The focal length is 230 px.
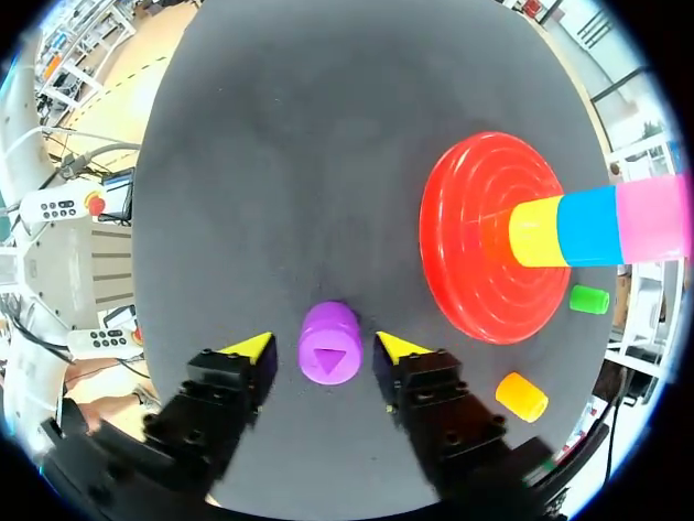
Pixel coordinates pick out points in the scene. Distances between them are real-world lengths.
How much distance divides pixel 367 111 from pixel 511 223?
5.08 inches

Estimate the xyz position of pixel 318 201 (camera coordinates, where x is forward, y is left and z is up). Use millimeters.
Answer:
(147, 18, 39)

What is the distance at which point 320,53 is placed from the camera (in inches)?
5.62

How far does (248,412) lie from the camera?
2.53 inches

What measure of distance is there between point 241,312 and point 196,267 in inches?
1.90

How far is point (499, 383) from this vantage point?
15.7 cm

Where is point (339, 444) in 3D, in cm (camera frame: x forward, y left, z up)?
(15.1, 0.3, -15.6)

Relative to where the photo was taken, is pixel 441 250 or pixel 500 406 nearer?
pixel 441 250

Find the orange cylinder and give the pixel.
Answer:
(521,395)

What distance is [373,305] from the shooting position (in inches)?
5.89

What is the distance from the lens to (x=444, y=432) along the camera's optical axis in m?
0.050

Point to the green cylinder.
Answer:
[588, 299]

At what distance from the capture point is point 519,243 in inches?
4.88

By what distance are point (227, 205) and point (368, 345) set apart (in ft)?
0.449

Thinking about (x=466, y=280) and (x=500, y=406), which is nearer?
(x=466, y=280)

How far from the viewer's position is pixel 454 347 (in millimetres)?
152

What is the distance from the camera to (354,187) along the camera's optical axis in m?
0.147

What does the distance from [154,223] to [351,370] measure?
7.28 inches

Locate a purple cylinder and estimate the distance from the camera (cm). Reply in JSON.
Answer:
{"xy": [329, 344], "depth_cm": 9.6}
